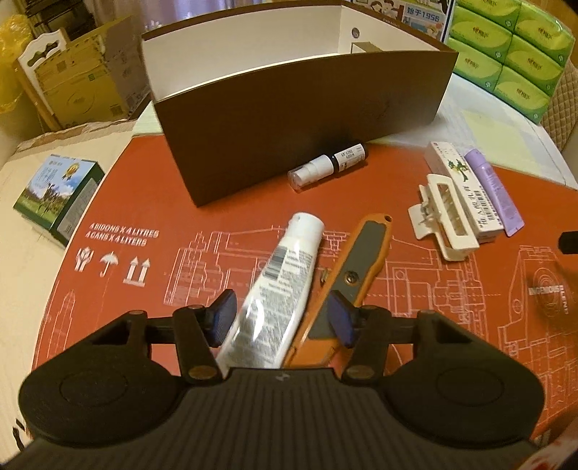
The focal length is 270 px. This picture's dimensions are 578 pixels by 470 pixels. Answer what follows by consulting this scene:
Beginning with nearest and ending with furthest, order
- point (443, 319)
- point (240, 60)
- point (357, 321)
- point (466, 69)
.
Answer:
point (443, 319)
point (357, 321)
point (240, 60)
point (466, 69)

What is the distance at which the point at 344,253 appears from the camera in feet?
0.65

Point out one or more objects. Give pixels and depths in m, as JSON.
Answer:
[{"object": "red printed mat", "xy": [181, 203], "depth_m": 0.251}, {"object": "green carton", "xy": [58, 195], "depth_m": 0.465}, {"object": "white tube", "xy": [285, 264], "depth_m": 0.191}, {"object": "orange utility knife", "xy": [365, 260], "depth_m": 0.194}, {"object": "lilac tube", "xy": [495, 192], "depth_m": 0.235}, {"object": "small spray bottle", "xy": [325, 165], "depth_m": 0.250}]

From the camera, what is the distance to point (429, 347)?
65 millimetres

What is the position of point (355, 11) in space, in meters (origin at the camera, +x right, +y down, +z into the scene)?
(0.121, -0.363, 0.326)

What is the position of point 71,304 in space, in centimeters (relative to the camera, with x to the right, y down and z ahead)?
(-19.7, 7.1, 18.9)

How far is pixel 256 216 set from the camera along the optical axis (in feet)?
0.79

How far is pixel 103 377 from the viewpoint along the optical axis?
0.159 ft

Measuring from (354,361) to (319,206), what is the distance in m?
0.19

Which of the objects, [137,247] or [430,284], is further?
[137,247]

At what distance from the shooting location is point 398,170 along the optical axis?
0.27 meters

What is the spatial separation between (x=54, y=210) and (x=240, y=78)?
1.859 feet

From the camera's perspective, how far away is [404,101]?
0.26 m

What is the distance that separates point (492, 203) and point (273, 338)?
0.903ft

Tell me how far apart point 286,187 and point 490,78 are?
0.53 metres

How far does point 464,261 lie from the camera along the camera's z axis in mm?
210

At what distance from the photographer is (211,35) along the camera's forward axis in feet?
1.02

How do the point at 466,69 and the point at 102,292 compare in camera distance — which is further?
the point at 466,69
